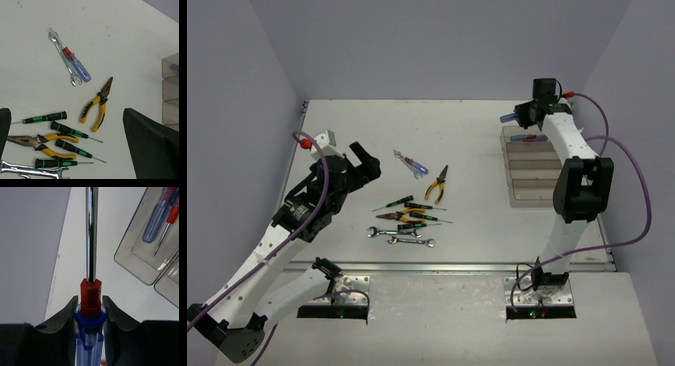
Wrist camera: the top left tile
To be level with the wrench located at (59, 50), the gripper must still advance 11 in.
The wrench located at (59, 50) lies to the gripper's left.
